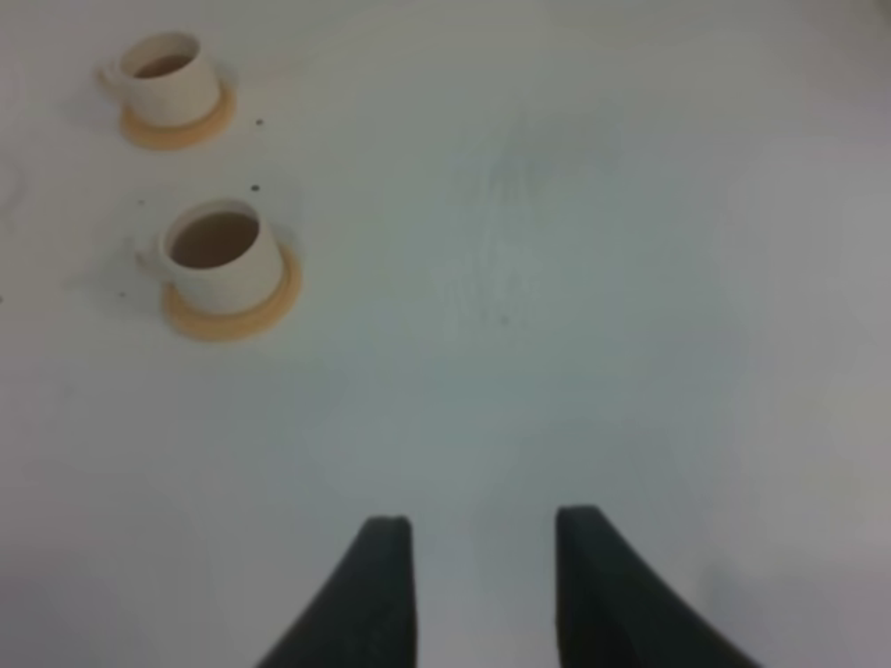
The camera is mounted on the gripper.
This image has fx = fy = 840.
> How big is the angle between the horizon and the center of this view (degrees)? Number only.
52
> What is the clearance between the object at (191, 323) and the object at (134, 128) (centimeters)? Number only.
13
